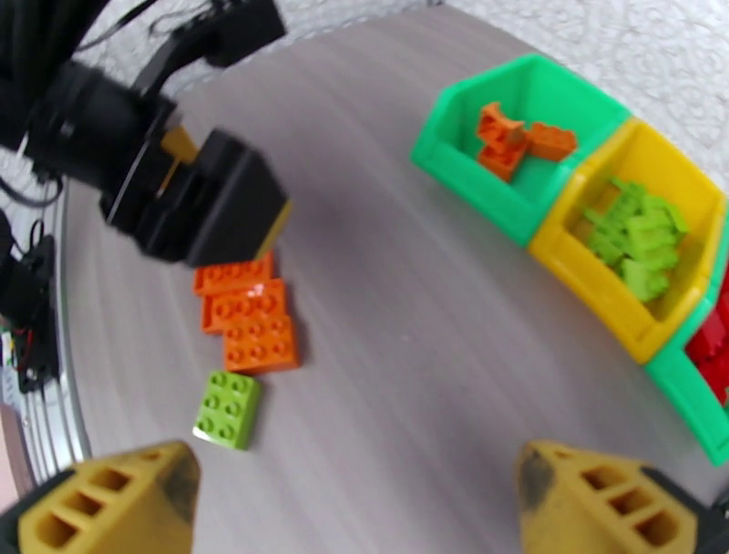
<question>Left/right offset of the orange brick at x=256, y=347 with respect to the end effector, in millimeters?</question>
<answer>Left: 70 millimeters.</answer>
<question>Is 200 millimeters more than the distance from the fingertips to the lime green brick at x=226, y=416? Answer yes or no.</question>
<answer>Yes.</answer>
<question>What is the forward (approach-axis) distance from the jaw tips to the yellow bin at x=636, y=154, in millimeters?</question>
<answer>229 millimeters.</answer>
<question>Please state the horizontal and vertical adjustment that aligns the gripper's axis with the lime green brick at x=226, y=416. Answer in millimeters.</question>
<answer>Left: 88 millimeters; down: 92 millimeters.</answer>
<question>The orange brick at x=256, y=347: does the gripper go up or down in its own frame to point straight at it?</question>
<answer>Down.</answer>
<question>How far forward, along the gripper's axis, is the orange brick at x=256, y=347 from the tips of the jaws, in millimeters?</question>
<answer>134 millimeters.</answer>
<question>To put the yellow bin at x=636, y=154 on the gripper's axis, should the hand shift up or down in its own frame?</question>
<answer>Up.</answer>
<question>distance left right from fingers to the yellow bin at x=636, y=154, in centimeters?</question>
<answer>Right: 25.2 centimeters.</answer>
